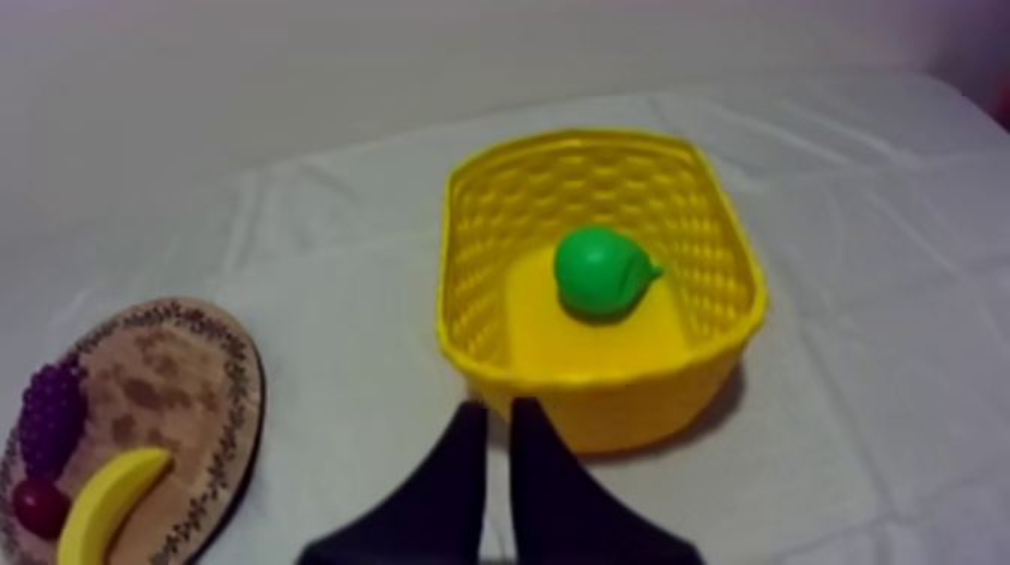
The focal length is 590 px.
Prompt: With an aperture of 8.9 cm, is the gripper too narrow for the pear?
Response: nope

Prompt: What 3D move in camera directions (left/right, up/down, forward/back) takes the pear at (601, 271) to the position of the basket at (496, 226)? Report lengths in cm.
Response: left by 7.4 cm, up by 3.5 cm, forward by 3.7 cm

